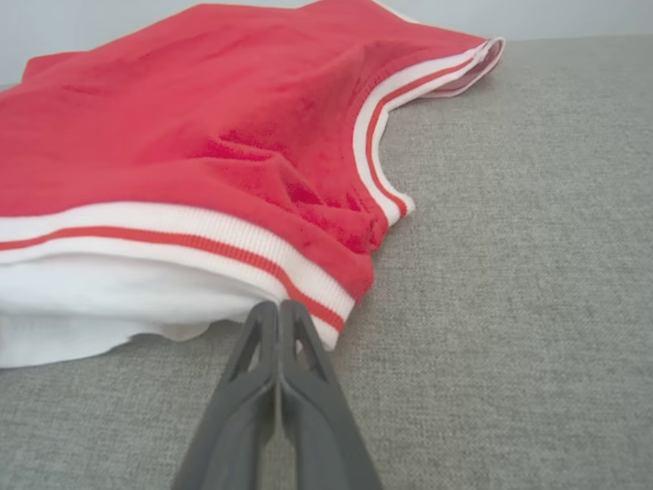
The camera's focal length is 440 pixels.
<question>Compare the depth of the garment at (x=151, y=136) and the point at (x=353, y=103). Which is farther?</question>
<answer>the point at (x=353, y=103)</answer>
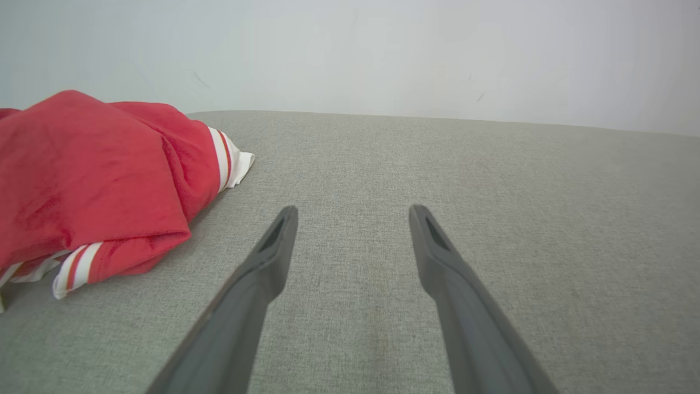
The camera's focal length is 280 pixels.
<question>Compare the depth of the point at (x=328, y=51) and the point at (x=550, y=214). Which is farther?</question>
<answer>the point at (x=328, y=51)</answer>
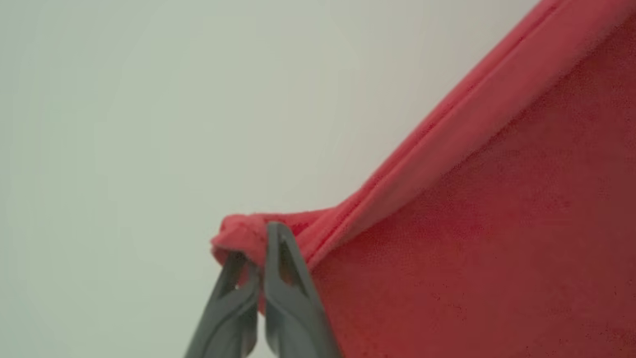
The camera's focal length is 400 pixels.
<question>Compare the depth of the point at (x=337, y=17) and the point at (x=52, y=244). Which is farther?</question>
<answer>the point at (x=337, y=17)</answer>
